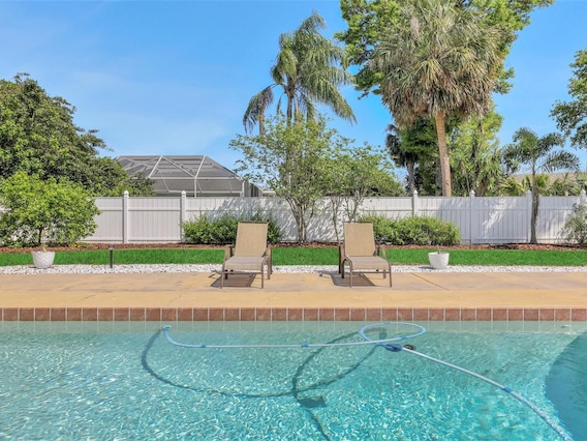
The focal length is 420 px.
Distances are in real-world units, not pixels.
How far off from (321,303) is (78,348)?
9.42ft

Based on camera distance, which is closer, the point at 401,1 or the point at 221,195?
the point at 401,1

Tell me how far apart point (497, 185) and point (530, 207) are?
10366 mm

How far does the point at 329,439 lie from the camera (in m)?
2.90

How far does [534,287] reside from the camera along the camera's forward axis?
273 inches

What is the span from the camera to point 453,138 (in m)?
23.8

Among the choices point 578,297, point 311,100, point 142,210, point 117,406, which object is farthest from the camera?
point 311,100

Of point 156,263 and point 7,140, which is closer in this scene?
point 156,263

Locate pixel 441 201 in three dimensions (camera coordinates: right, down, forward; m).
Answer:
(4.97, -0.64, 13.98)

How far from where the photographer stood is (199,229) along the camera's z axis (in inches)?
502

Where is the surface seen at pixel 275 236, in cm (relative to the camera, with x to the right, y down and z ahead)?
(-55, 49, 1283)

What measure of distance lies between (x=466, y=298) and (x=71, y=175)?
1812 cm

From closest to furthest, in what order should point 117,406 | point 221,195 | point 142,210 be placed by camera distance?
point 117,406 → point 142,210 → point 221,195

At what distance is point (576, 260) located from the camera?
1034 centimetres

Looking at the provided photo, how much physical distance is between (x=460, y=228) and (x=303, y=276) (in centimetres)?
796

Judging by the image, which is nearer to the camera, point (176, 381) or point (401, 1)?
point (176, 381)

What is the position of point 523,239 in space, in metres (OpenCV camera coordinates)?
(7.85, 0.65, 14.19)

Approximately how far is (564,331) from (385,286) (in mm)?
2682

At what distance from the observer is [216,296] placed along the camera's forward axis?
604cm

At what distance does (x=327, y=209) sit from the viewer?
13.4 m

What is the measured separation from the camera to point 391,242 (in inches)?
491

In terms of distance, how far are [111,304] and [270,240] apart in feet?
23.3

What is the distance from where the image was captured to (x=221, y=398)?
3.50 m
